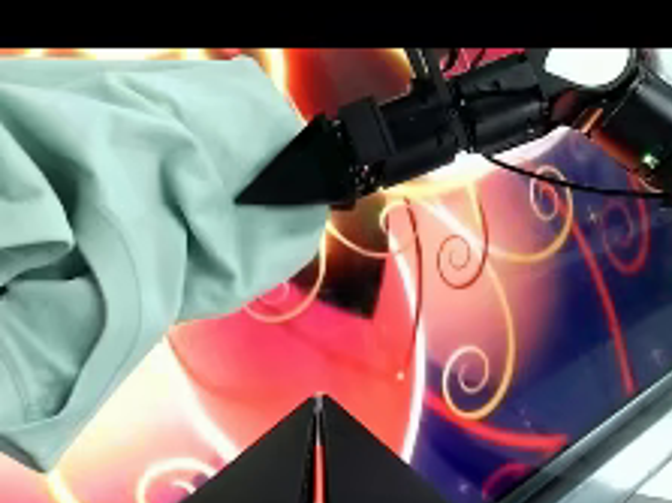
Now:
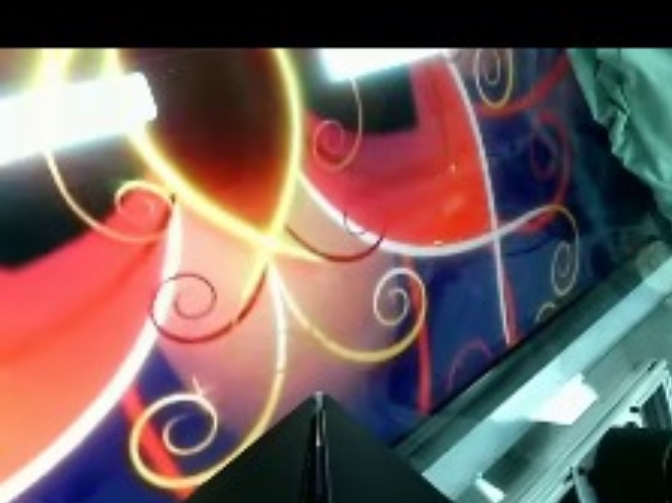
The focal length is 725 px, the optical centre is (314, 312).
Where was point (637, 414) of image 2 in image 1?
out of view
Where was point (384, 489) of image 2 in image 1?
on the gripper
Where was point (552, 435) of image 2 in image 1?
out of view
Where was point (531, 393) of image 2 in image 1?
[624, 465]
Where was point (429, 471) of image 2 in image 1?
out of view
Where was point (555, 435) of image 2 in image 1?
out of view
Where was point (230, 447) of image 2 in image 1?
out of view
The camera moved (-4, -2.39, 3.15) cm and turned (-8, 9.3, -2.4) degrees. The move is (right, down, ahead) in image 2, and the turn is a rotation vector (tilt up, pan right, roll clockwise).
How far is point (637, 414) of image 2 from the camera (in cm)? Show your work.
Same point in image 1: out of view, so can't triangulate
Estimated depth ≈ 82.5 cm
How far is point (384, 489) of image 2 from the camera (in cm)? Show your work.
Same point in image 1: it moves with the camera, so can't triangulate
Estimated depth ≈ 12.5 cm
